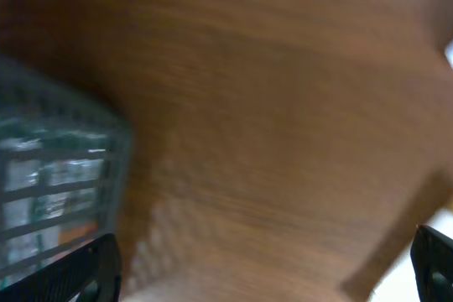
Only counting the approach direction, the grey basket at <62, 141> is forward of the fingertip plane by 24.3 cm.
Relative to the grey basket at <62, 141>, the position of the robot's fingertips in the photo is lower.
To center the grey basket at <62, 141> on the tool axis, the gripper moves 25.2 cm to the left and 6.7 cm down.
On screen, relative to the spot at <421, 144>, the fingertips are lower.
